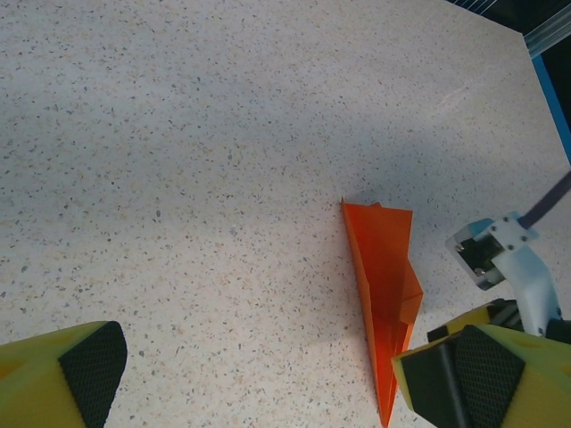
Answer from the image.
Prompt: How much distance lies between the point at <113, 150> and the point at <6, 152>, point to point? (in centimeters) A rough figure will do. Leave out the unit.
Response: 7

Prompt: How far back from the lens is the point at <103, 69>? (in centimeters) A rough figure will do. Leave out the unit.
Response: 30

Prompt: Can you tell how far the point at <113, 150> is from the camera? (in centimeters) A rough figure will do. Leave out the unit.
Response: 28

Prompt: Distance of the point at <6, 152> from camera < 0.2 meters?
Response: Nope.

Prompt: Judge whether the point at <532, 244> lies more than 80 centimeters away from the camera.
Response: Nope.

